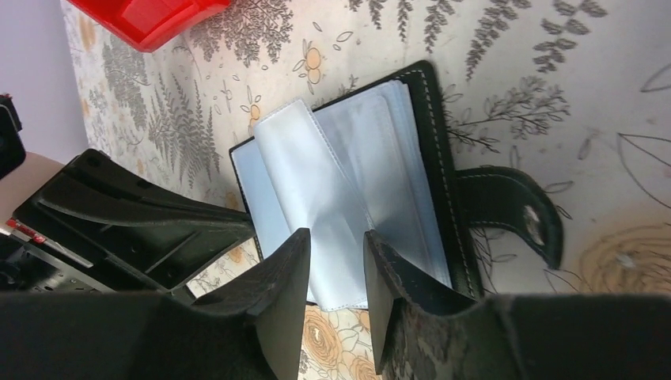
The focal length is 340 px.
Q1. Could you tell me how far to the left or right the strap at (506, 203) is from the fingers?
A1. Around 57 millimeters right.

